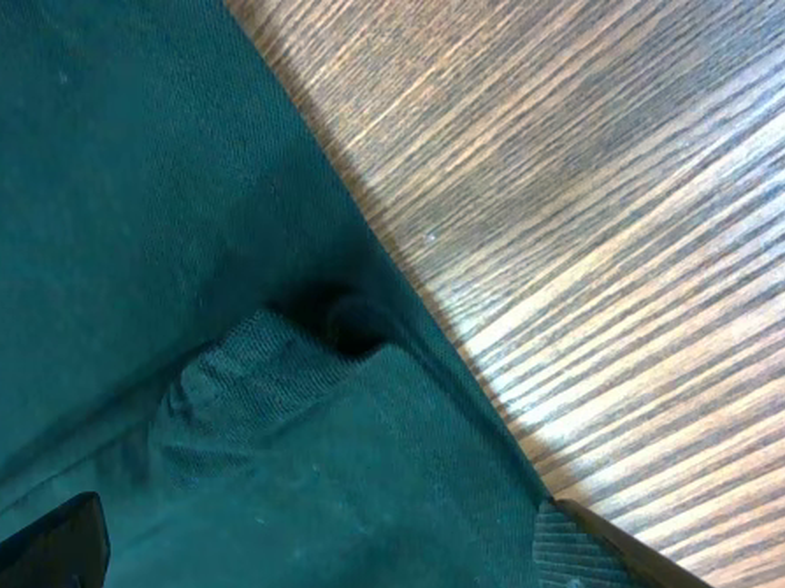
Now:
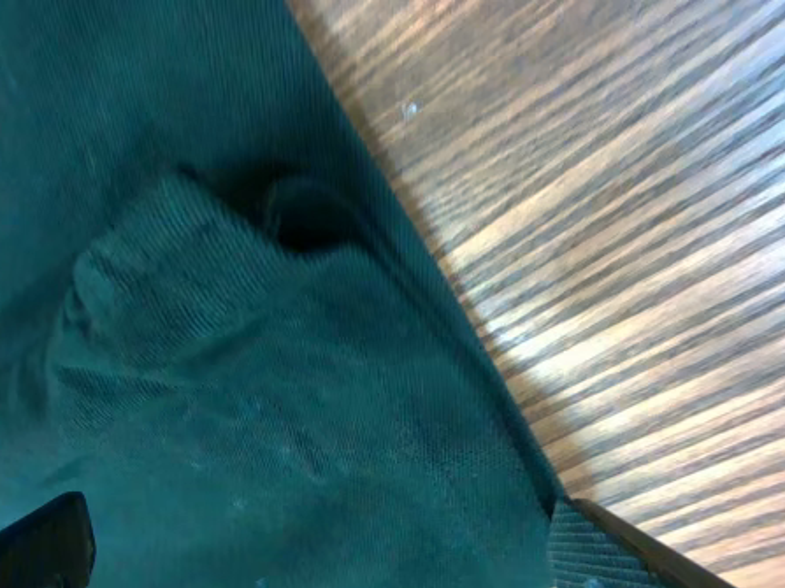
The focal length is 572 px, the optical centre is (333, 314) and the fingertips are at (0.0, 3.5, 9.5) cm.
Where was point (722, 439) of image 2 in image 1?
[701, 484]
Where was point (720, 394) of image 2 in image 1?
[694, 446]
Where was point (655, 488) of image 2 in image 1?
[652, 527]
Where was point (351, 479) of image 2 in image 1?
[394, 529]
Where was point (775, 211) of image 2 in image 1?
[715, 305]
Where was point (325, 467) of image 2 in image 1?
[372, 519]
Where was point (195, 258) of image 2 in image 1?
[279, 365]
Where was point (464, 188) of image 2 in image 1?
[474, 294]
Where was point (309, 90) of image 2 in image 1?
[352, 227]
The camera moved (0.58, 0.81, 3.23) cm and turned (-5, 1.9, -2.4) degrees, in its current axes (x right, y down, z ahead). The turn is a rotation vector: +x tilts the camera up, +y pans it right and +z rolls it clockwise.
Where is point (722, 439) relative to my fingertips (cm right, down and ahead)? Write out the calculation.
Match in image 1: (701, 484)
Lens distortion: small
Corrected for the turn = (701, 484) rotated by (5, -1.9, 2.4) degrees = (661, 442)
Parallax in x = 661 - 722 = -61 px
Pixels from centre = 661 - 333 = 328 px
Depth = (focal length * move right - pixels from centre * move ahead) / parallax = (572 * 0.58 - 328 * 3.23) / (-61) = (331.76 - 1059.44) / (-61) = -727.68 / (-61) = 11.9 cm
Right of the camera = (x - centre x) * depth / focal length = (722 - 333) * 11.9 / 572 = 8.1 cm
Down from the camera = (y - centre y) * depth / focal length = (439 - 314) * 11.9 / 572 = 2.6 cm
From the fingertips = (right, down, depth) - fingertips = (8.1, 2.6, 11.9) - (0.0, 3.5, 9.5) = (8.1, -0.9, 2.4) cm
Between the fingers? no
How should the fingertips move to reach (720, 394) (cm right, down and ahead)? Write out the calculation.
Match in image 1: (694, 446)
Lens distortion: small
Corrected for the turn = (694, 446) rotated by (5, -1.9, 2.4) degrees = (658, 406)
Parallax in x = 658 - 720 = -62 px
Pixels from centre = 658 - 333 = 325 px
Depth = (focal length * move right - pixels from centre * move ahead) / parallax = (572 * 0.58 - 325 * 3.23) / (-62) = (331.76 - 1049.75) / (-62) = -717.99 / (-62) = 11.6 cm
Right of the camera ≈ 8.0 cm
Down from the camera ≈ 1.6 cm
From the fingertips = (right, down, depth) - fingertips = (8.0, 1.6, 11.6) - (0.0, 3.5, 9.5) = (8.0, -1.9, 2.1) cm
Between the fingers? no
